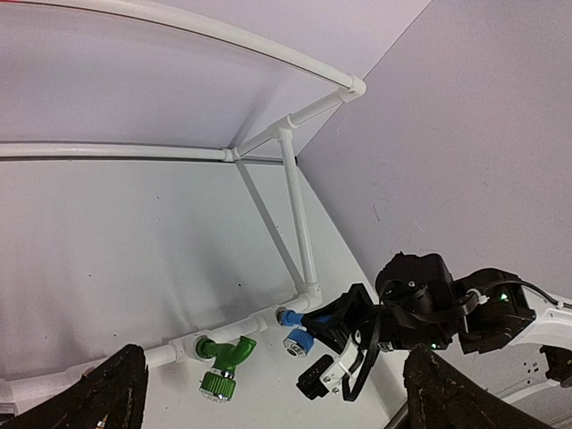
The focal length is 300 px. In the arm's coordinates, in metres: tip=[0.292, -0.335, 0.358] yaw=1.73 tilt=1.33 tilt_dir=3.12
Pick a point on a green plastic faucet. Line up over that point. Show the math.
Green plastic faucet: pixel (217, 388)
Going straight down, the gripper lands at: (120, 416)
Gap right in the image: about 0.080 m
Gap up in the image: about 0.046 m
Image right, in the arm's axes = (cos(yaw), sin(yaw)) = (cos(1.73), sin(1.73)) = (-0.159, 0.987)
Image up, in the arm's axes = (-sin(yaw), cos(yaw)) = (-0.987, -0.159)
Move = gap right * image right + gap up * image up = 0.080 * (-0.159, 0.987) + 0.046 * (-0.987, -0.159) = (-0.058, 0.072) m
Goal = tip + move = (0.292, -0.335) + (-0.058, 0.072) = (0.234, -0.263) m
Distance to move = sqrt((-0.058)^2 + 0.072^2) = 0.092 m
Already lined up (within 0.02 m)? 0.092 >= 0.02, so no
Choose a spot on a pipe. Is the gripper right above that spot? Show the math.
Pipe: pixel (152, 12)
Going straight down, the gripper lands at: (120, 416)
Gap right in the image: about -0.148 m, ignoring height (the point only appears right of the landing spot because of the viewpoint)
Gap up in the image: about 0.270 m
Image right, in the arm's axes = (cos(yaw), sin(yaw)) = (cos(1.73), sin(1.73)) = (-0.159, 0.987)
Image up, in the arm's axes = (-sin(yaw), cos(yaw)) = (-0.987, -0.159)
Move = gap right * image right + gap up * image up = -0.148 * (-0.159, 0.987) + 0.270 * (-0.987, -0.159) = (-0.243, -0.189) m
Goal = tip + move = (0.292, -0.335) + (-0.243, -0.189) = (0.049, -0.524) m
Distance to move = sqrt((-0.243)^2 + (-0.189)^2) = 0.308 m
Lined up (within 0.02 m)? 0.308 >= 0.02, so no
